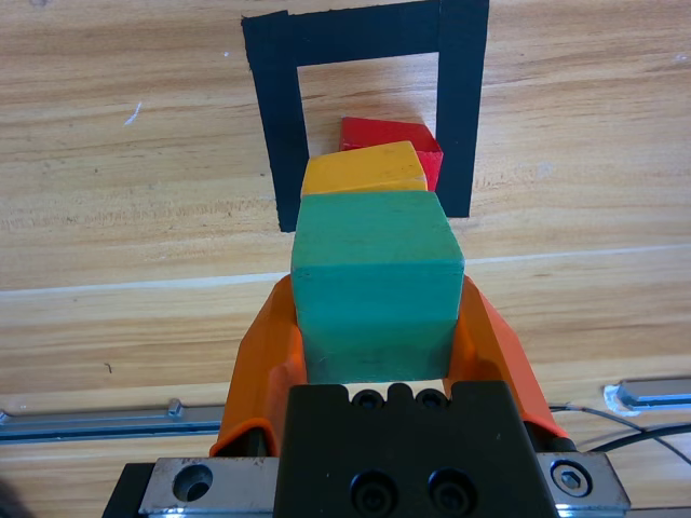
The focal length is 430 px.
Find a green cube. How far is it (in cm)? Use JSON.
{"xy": [375, 282], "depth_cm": 10.3}
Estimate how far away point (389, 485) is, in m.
0.064
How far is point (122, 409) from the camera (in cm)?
31.9
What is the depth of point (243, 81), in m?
0.189
